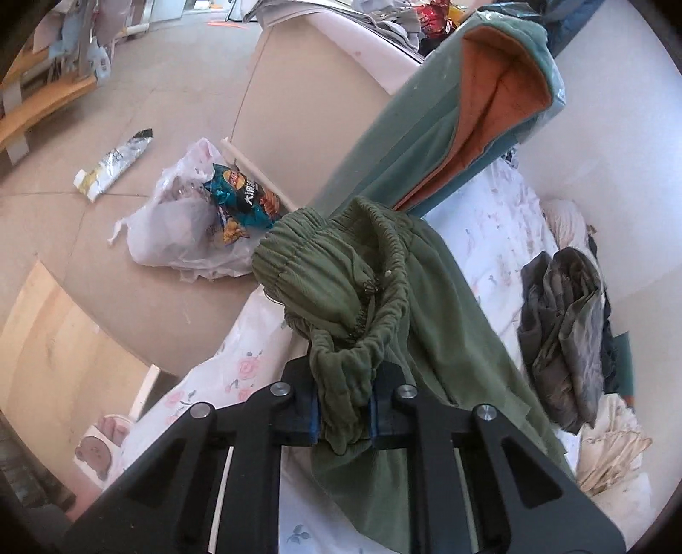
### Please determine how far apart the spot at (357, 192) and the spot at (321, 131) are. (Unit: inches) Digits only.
11.5

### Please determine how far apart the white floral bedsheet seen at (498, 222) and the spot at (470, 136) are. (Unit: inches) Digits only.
14.1

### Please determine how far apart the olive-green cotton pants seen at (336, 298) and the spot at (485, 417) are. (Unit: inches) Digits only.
2.7

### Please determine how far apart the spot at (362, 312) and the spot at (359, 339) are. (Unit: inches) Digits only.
0.4

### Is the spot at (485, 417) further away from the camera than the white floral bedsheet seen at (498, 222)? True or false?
false

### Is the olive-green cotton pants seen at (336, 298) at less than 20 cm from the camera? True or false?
true

